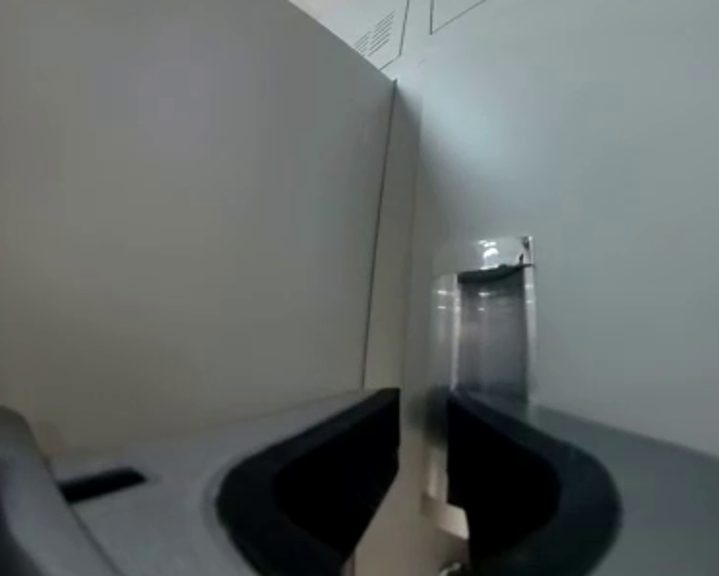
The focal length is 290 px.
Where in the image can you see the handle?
(495, 320)

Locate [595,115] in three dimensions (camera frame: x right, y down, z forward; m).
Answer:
(0.098, -0.073, 0.085)

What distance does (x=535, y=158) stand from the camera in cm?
10.3

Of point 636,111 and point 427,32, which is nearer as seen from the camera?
point 636,111

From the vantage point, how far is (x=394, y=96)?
7.08 inches

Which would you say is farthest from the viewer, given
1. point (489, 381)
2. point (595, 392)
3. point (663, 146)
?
point (489, 381)

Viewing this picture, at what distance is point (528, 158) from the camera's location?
0.346ft

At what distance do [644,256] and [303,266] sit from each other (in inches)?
5.56

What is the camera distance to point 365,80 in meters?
0.17

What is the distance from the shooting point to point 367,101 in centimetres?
16.5

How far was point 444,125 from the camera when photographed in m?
0.14

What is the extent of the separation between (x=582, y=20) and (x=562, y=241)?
12.3cm

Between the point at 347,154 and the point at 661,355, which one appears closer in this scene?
the point at 661,355

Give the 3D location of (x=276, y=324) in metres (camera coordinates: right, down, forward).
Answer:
(-0.039, 0.017, 0.140)

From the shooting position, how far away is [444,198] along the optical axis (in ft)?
0.43

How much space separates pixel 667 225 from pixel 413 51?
0.20 m

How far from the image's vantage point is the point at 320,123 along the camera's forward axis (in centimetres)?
14.5

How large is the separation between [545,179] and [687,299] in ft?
0.24
